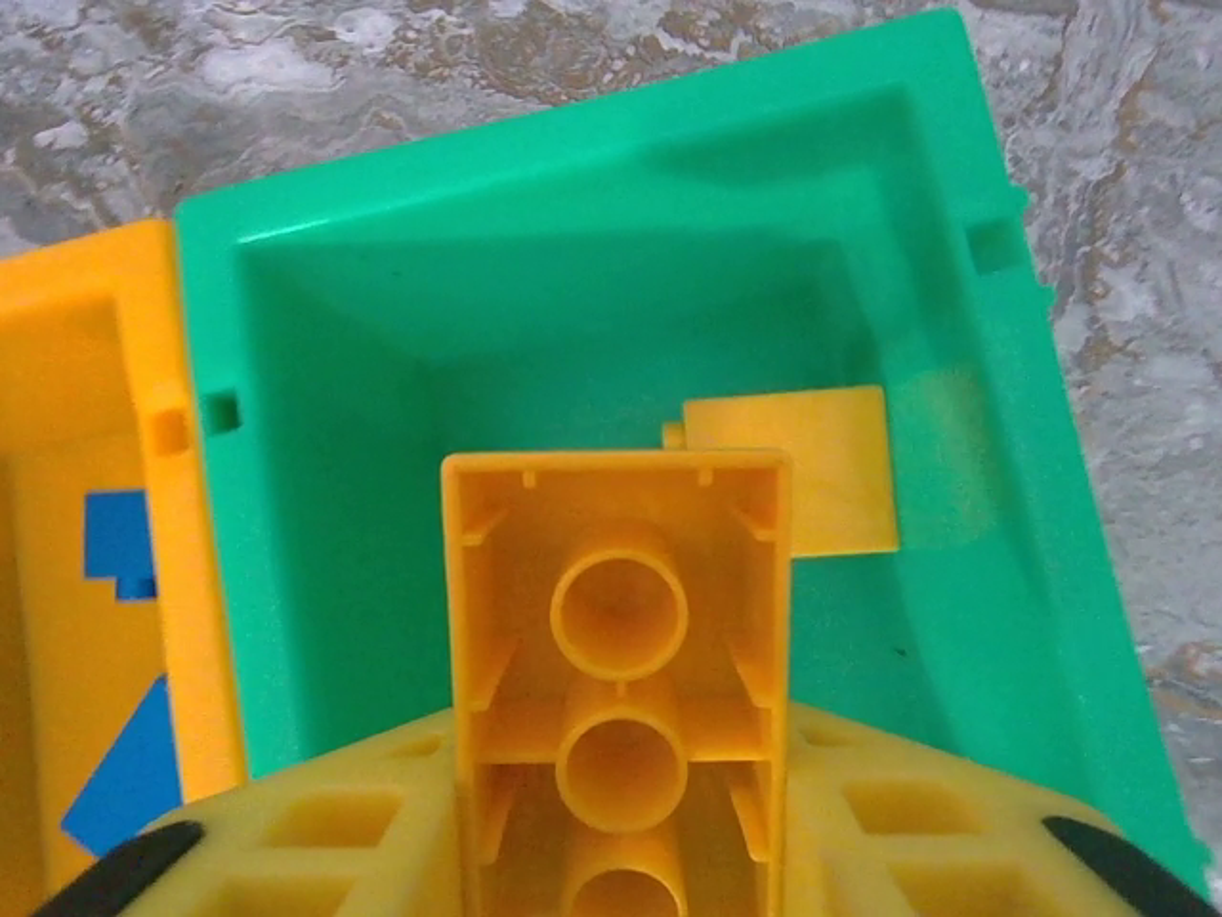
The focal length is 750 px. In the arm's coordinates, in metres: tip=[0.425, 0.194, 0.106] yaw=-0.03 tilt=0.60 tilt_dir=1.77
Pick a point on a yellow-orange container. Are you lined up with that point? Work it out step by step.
Yellow-orange container: at (96, 392)
Where the gripper would land, going straight down: (622, 741)
Error right in the image: about -0.119 m
Error up in the image: about 0.061 m
Image right, in the arm's axes = (cos(yaw), sin(yaw)) = (cos(-0.03), sin(-0.03)) = (1.000, -0.030)
Image up, in the arm's axes = (-sin(yaw), cos(yaw)) = (0.030, 1.000)
Move = error right * image right + error up * image up = -0.119 * (1.000, -0.030) + 0.061 * (0.030, 1.000) = (-0.117, 0.065) m
Goal = tip + move = (0.425, 0.194) + (-0.117, 0.065) = (0.308, 0.259) m
Distance to move = sqrt((-0.117)^2 + 0.065^2) = 0.134 m
Lined up (within 0.02 m)? 0.134 >= 0.02, so no
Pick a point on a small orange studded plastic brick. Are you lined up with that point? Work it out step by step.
Small orange studded plastic brick: at (621, 577)
Where the gripper would land, going straight down: (622, 741)
Error right in the image: about 0.002 m
Error up in the image: about 0.021 m
Image right, in the arm's axes = (cos(yaw), sin(yaw)) = (cos(-0.03), sin(-0.03)) = (1.000, -0.030)
Image up, in the arm's axes = (-sin(yaw), cos(yaw)) = (0.030, 1.000)
Move = error right * image right + error up * image up = 0.002 * (1.000, -0.030) + 0.021 * (0.030, 1.000) = (0.003, 0.021) m
Goal = tip + move = (0.425, 0.194) + (0.003, 0.021) = (0.428, 0.215) m
Distance to move = sqrt(0.003^2 + 0.021^2) = 0.021 m
Lined up (within 0.02 m)? 0.021 >= 0.02, so no
